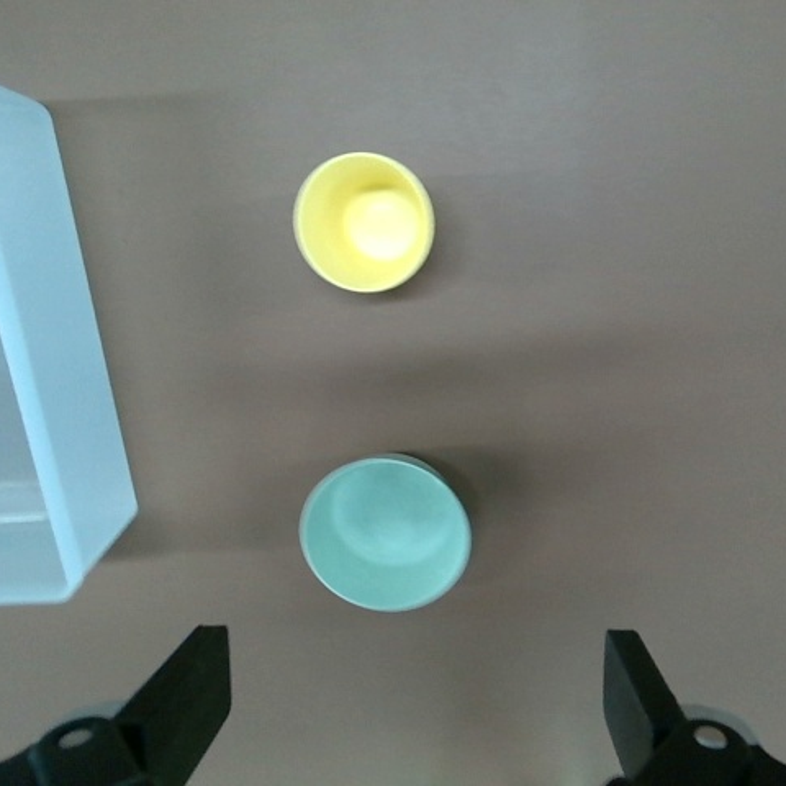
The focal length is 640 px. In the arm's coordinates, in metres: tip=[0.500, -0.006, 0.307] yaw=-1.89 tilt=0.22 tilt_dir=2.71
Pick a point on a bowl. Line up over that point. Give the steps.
Bowl: at (385, 531)
Spot straight below the gripper: (455, 357)
Error right in the picture ≈ -0.054 m
Error up in the picture ≈ -0.129 m
Picture right, in the arm's axes = (cos(yaw), sin(yaw)) = (cos(-1.89), sin(-1.89)) = (-0.314, -0.949)
Picture up, in the arm's axes = (-sin(yaw), cos(yaw)) = (0.949, -0.314)
Move = error right * picture right + error up * picture up = -0.054 * (-0.314, -0.949) + (-0.129) * (0.949, -0.314) = (-0.105, 0.092) m
New position = tip + move = (0.500, -0.006) + (-0.105, 0.092) = (0.395, 0.086) m
Length of the move = sqrt((-0.105)^2 + 0.092^2) = 0.140 m
Lined up before the move (within 0.02 m)? 0.140 >= 0.02, so no
